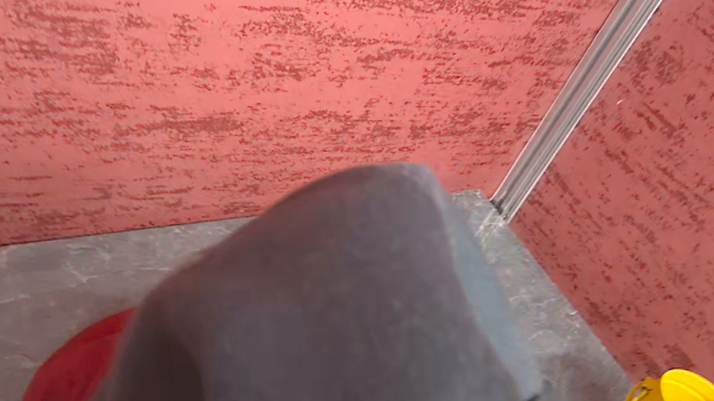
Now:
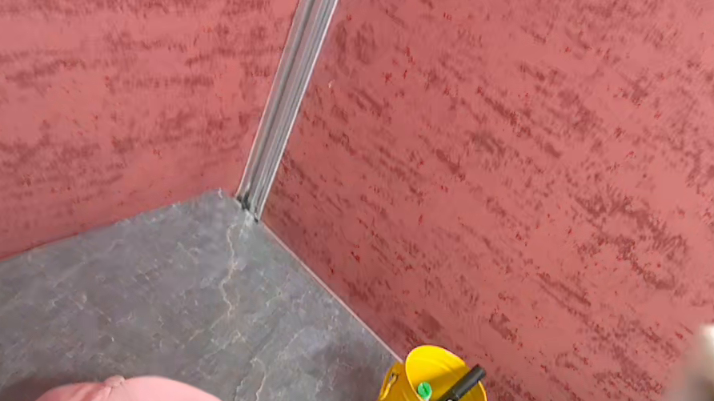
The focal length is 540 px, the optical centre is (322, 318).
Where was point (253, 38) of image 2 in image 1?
[554, 49]
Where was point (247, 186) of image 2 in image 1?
[504, 191]
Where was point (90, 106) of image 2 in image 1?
[406, 93]
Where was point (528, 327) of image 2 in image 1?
out of view
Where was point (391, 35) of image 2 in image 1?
[704, 56]
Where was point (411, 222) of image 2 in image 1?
[683, 250]
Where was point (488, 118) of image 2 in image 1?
out of view
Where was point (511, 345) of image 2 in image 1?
out of view
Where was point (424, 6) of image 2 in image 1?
out of view
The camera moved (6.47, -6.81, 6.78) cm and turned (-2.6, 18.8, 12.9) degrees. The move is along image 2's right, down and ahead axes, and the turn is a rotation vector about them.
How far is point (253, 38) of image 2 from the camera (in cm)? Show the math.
In image 1: (554, 49)
Lens distortion: small, but non-square pixels can throw off triangulation
Estimated depth: about 64.9 cm
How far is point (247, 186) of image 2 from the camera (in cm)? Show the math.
In image 1: (504, 191)
Lens distortion: small, but non-square pixels can throw off triangulation
Estimated depth: about 84.1 cm
